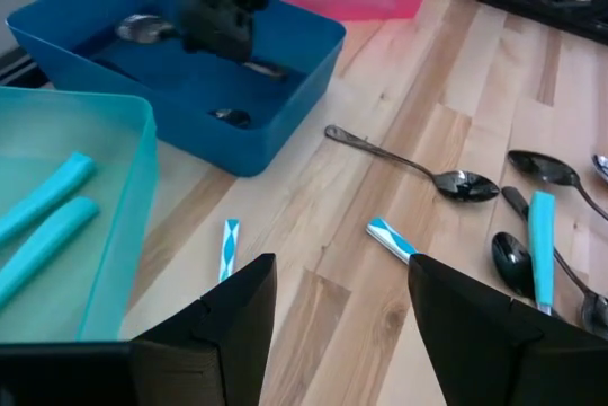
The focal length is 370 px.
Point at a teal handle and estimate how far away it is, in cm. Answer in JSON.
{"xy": [77, 212], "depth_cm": 27.1}
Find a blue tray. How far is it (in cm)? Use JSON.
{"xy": [191, 84], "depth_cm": 38.4}
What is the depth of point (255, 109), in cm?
37.4
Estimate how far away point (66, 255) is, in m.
0.27
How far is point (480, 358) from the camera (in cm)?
6.9
